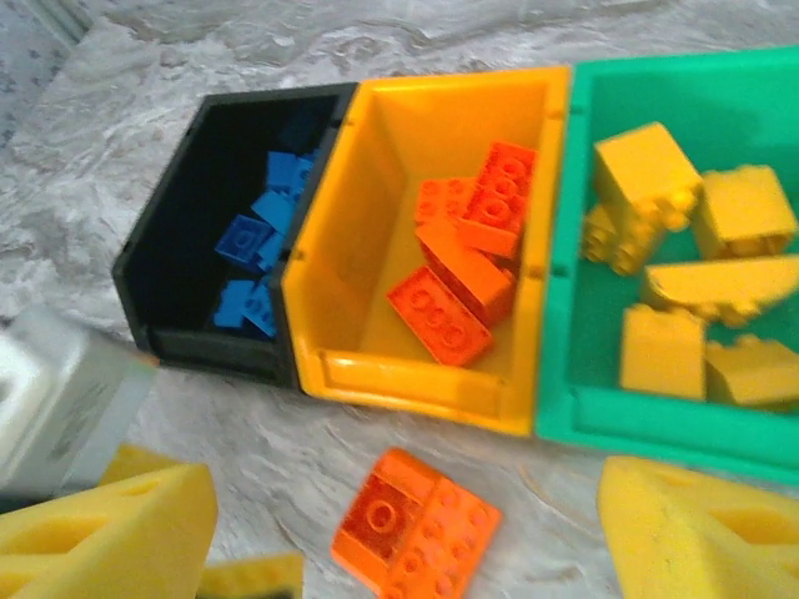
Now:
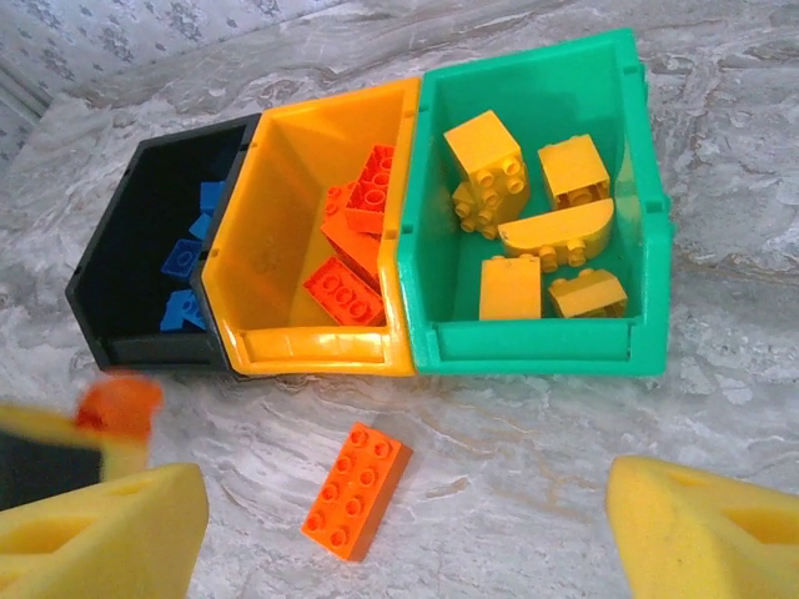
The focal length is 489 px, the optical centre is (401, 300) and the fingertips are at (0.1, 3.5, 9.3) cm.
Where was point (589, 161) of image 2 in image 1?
[773, 203]
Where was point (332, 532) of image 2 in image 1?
out of view
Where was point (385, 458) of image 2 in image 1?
[481, 529]
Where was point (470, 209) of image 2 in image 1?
[607, 238]
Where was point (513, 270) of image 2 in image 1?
[668, 329]
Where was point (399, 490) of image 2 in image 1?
[491, 564]
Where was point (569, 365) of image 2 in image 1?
[740, 465]
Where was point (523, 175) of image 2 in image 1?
[690, 210]
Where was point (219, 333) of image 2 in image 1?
[292, 349]
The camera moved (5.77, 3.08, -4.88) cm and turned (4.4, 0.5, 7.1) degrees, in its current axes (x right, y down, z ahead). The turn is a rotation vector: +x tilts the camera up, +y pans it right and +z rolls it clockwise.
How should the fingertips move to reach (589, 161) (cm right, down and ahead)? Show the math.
In image 1: (773, 203)
Lens distortion: small
Corrected for the turn = (773, 203) rotated by (-4.4, -0.5, -7.1) degrees = (748, 198)
Shift in x = 748 - 589 = 159 px
Pixels from centre = 748 - 401 = 347 px
Depth = (focal length · move right - pixels from centre · move ahead) / shift = (489 · 5.77 - 347 · (-4.88)) / 159 = (2821.53 - (-1693.36)) / 159 = 4514.89 / 159 = 28.4 cm
Right of the camera = (x - centre x) · depth / focal length = (589 - 401) · 28.4 / 489 = 10.9 cm
Down from the camera = (y - centre y) · depth / focal length = (161 - 300) · 28.4 / 489 = -8.1 cm
Offset = (right, down, depth) - fingertips = (10.9, -8.1, 28.4) - (0.1, 3.5, 9.3) = (10.8, -11.6, 19.1) cm
Would the fingertips close on that exact spot? no
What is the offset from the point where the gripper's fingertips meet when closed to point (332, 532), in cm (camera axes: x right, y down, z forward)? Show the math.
In image 1: out of view, so can't triangulate
Depth by eye ≈ 24.4 cm
Right of the camera = (x - centre x) · depth / focal length = (332 - 401) · 24.4 / 489 = -3.4 cm
Down from the camera = (y - centre y) · depth / focal length = (532 - 300) · 24.4 / 489 = 11.6 cm
Offset = (right, down, depth) - fingertips = (-3.4, 11.6, 24.4) - (0.1, 3.5, 9.3) = (-3.5, 8.1, 15.1) cm
Would the fingertips close on that exact spot? no
